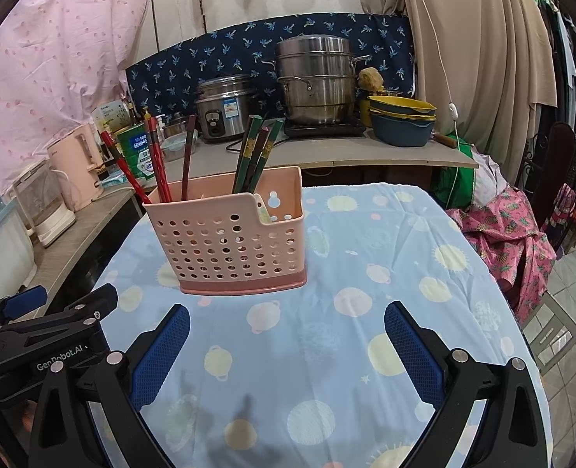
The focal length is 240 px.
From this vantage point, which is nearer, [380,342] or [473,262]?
[380,342]

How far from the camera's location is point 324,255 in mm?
359

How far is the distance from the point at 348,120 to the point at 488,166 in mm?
639

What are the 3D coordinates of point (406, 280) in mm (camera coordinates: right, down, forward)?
(164, 64, 302)

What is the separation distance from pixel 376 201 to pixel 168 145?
730mm

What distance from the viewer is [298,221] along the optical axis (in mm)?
263

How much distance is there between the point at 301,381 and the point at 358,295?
13.0 centimetres

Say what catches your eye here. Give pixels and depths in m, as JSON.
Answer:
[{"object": "steel steamer pot", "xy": [318, 82], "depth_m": 0.648}, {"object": "rice cooker", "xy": [224, 106], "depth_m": 0.774}, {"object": "back counter", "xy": [364, 152], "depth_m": 0.643}]

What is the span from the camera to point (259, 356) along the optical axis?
24.1cm

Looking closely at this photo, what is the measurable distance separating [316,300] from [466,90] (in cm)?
119.0

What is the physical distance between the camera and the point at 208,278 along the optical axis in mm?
302

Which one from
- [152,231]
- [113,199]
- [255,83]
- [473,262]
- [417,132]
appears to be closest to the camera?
[473,262]

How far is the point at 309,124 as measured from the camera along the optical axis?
30.05 inches

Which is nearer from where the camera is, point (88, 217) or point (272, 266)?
point (272, 266)

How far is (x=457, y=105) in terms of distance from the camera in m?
0.81

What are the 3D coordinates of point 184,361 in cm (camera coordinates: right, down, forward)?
(-12.2, 14.9, 23.7)

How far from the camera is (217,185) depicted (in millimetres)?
292

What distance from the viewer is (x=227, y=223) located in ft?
0.83
